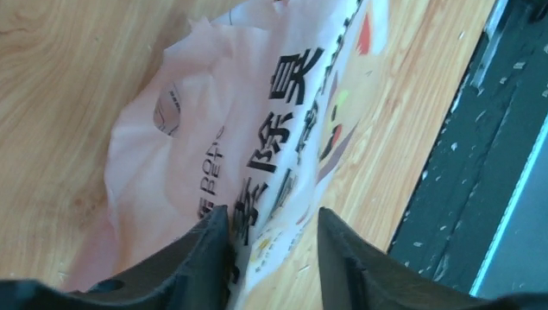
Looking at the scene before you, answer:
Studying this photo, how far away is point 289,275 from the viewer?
343 millimetres

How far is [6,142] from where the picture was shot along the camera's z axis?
26.9 cm

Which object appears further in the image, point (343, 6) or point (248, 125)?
point (248, 125)

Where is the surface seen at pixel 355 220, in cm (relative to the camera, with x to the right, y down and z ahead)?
(7.9, 6.3, 35.7)

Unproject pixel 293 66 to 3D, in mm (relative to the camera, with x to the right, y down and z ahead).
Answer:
(7, -32, 137)

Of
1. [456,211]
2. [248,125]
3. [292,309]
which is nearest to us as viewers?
[248,125]

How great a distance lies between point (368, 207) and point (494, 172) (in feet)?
0.494

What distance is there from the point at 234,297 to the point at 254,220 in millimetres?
27

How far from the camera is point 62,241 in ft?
0.936

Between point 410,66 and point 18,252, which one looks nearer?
point 18,252

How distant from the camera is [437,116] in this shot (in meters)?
0.372

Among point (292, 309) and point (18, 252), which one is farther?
point (292, 309)

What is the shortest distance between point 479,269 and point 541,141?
0.518 ft

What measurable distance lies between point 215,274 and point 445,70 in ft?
1.125

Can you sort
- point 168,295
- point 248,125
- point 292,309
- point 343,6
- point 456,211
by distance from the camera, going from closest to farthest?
point 168,295
point 343,6
point 248,125
point 292,309
point 456,211

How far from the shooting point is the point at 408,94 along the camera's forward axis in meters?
0.360

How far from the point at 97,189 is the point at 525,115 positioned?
1.400 ft

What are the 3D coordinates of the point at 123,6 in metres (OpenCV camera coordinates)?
(-0.112, -0.111, 0.283)

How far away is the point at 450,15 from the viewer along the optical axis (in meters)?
0.365

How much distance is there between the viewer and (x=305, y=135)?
12.8cm

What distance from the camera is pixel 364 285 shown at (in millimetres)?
76

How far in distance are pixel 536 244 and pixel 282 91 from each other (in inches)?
16.99

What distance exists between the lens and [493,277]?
0.407 meters
